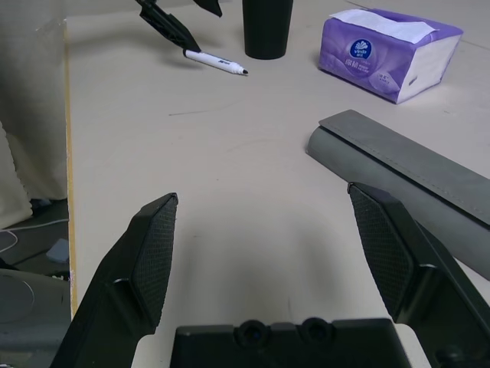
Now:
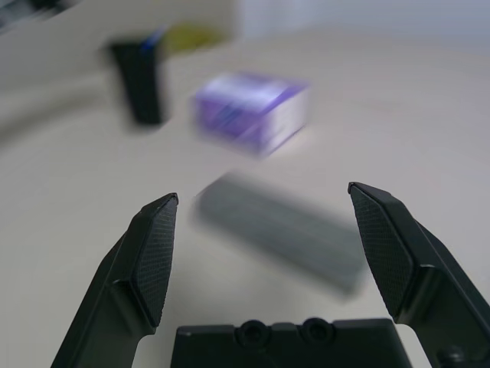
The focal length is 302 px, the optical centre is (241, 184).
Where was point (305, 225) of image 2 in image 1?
[445, 172]
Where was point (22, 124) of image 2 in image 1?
[150, 41]
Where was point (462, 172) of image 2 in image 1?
out of view
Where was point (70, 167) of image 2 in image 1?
[189, 82]
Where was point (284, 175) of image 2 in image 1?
[413, 126]
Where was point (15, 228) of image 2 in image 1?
[139, 124]
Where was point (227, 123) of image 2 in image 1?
[356, 61]
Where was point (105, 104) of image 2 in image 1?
[225, 33]
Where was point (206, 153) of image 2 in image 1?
[324, 91]
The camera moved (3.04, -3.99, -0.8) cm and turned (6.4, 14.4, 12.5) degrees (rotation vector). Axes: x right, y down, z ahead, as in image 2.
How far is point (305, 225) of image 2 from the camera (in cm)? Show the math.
Match in image 1: (445, 172)
Lens distortion: small
Without the rotation = (445, 172) rotated by (-6.4, -14.4, -12.5) degrees = (346, 174)
Shift in y = 174 - 225 = -51 px
Pixels from centre = 174 - 184 = -10 px
Depth = (focal length * move down - pixels from centre * move ahead) / shift = (302 * (-3.99) - (-10) * (-0.8)) / (-51) = (-1204.98 - 8) / (-51) = -1212.98 / (-51) = 23.8 cm
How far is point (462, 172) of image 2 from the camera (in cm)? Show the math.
Match in image 1: out of view, so can't triangulate
Depth by eye ≈ 34.4 cm
